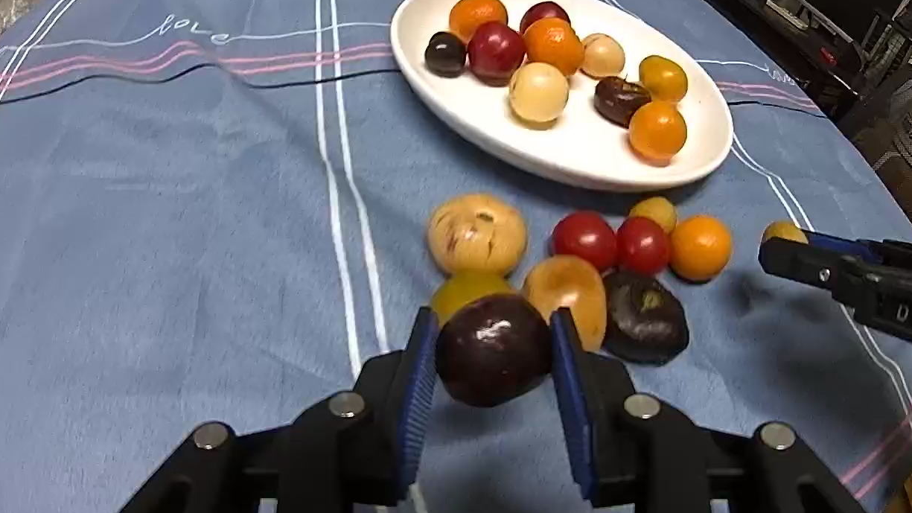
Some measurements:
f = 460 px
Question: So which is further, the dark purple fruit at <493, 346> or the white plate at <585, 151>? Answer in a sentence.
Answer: For the dark purple fruit at <493, 346> versus the white plate at <585, 151>, the deeper object is the white plate.

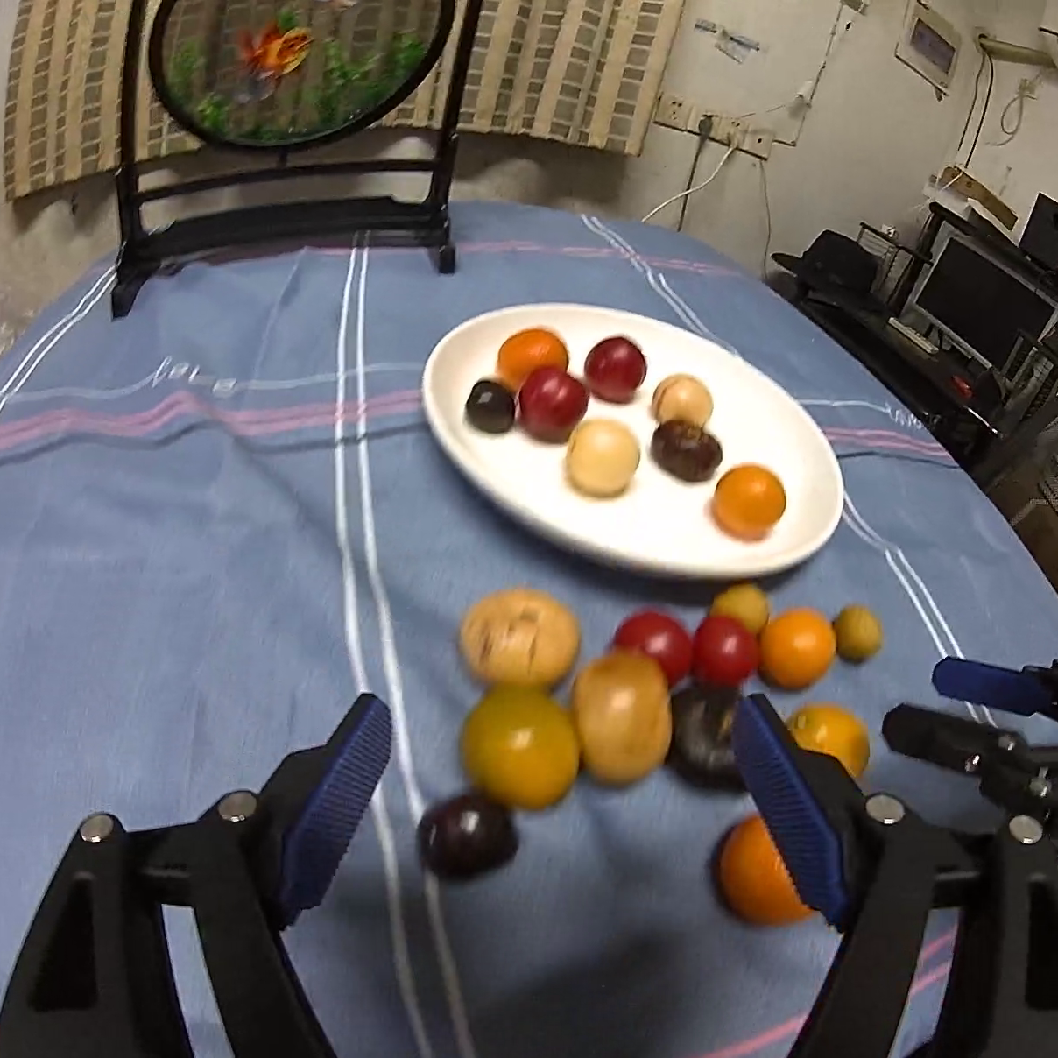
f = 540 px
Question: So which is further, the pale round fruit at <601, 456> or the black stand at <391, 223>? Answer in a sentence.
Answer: For the pale round fruit at <601, 456> versus the black stand at <391, 223>, the deeper object is the black stand.

